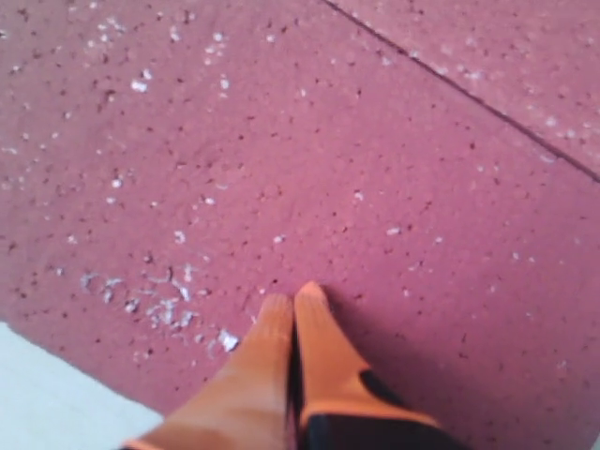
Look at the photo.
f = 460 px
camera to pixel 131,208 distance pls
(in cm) 11.7 centimetres, roughly.
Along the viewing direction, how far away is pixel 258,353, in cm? It's about 8.6 centimetres away.
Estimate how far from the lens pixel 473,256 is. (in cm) It's 11.8 centimetres away.
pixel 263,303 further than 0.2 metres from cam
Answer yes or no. No.
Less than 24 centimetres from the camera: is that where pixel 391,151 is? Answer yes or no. Yes.
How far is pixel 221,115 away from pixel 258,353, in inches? ~2.3 inches
